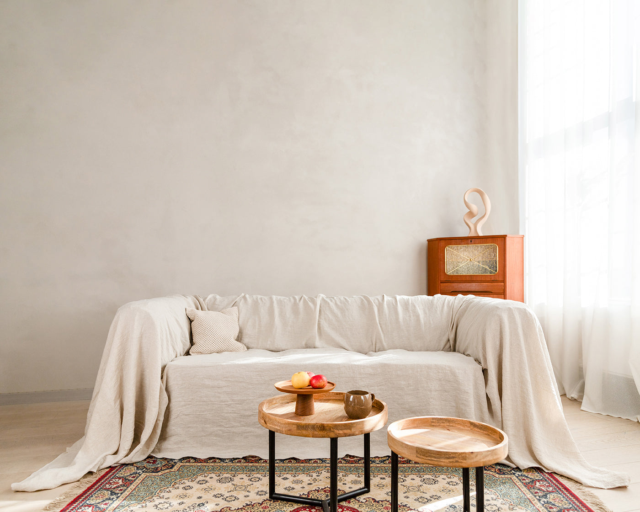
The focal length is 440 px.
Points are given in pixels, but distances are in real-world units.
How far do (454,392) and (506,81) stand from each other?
295 centimetres

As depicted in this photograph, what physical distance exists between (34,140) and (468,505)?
12.1 ft

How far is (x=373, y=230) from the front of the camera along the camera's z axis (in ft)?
12.5

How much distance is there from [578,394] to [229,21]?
3925 mm

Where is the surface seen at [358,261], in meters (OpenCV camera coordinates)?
(0.33, 0.05, 3.78)

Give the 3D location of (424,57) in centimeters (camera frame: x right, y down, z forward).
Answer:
(93, -178, 396)

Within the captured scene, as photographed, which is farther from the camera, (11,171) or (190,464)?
(11,171)

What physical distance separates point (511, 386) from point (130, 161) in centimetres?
307

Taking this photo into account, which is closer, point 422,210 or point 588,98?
point 588,98

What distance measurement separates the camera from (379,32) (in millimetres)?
3893

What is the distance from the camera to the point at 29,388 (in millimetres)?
3295

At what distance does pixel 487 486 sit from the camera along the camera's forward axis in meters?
1.86

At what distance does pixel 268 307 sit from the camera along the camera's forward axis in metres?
3.01

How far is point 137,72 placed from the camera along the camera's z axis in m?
3.50

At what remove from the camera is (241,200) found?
11.8 ft

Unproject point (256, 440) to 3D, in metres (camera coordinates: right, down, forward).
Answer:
(-0.32, 0.92, 2.22)

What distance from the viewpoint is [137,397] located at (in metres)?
2.27

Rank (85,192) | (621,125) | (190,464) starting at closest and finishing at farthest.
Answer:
(190,464) < (621,125) < (85,192)

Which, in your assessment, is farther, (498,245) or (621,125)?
(498,245)

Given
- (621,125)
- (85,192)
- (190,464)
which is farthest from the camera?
(85,192)

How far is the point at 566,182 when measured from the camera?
3250 mm

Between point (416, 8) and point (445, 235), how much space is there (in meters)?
2.05

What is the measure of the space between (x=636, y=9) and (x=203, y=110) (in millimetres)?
3046
